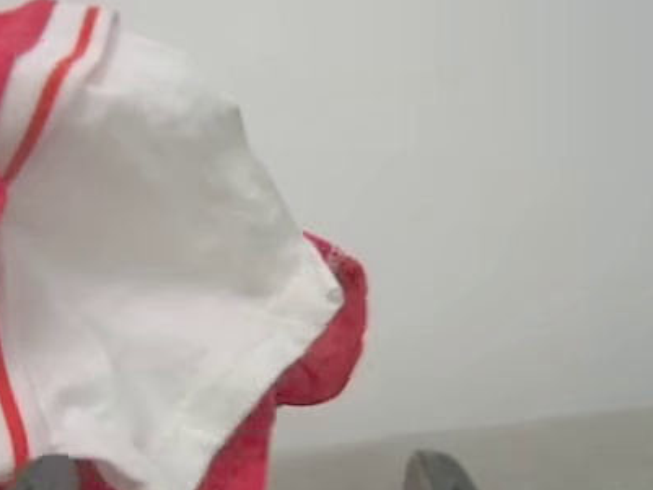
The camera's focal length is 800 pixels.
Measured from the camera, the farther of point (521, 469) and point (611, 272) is point (611, 272).
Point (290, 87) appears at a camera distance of 54.4 centimetres.
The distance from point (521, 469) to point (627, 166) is 25.8 centimetres.
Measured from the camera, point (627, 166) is 54.4 centimetres away.
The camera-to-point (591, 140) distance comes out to 54.0 centimetres.
